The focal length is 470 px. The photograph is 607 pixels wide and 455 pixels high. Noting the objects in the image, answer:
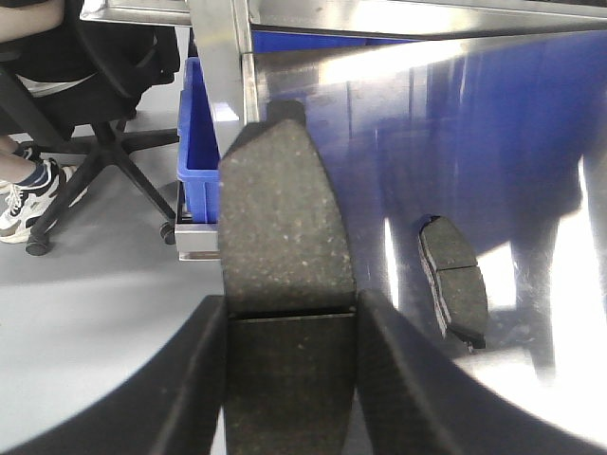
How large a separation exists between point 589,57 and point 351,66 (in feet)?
0.93

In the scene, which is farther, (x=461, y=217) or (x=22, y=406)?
(x=22, y=406)

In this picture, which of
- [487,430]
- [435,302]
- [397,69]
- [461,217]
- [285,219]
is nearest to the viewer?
[487,430]

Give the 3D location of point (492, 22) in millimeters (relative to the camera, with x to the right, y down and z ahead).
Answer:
(243, -226, 569)

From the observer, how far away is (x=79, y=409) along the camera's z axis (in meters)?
1.06

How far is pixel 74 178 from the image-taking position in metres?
1.27

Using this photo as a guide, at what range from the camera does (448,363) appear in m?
0.08

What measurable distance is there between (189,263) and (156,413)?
1245 millimetres

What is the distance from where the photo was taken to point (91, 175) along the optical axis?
4.242ft

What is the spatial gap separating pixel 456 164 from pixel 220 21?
29.9 centimetres

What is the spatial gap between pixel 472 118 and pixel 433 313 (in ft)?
0.76

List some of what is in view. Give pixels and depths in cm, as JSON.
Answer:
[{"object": "office chair", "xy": [105, 114], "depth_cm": 102.1}]

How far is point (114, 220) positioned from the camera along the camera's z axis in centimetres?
136.1

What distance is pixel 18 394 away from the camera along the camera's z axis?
3.526 feet

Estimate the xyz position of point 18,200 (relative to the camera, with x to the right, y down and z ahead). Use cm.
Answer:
(-73.0, -2.1, 125.9)

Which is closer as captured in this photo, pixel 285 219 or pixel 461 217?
pixel 285 219

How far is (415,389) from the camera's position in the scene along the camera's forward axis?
0.236 ft

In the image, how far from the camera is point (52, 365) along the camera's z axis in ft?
3.66
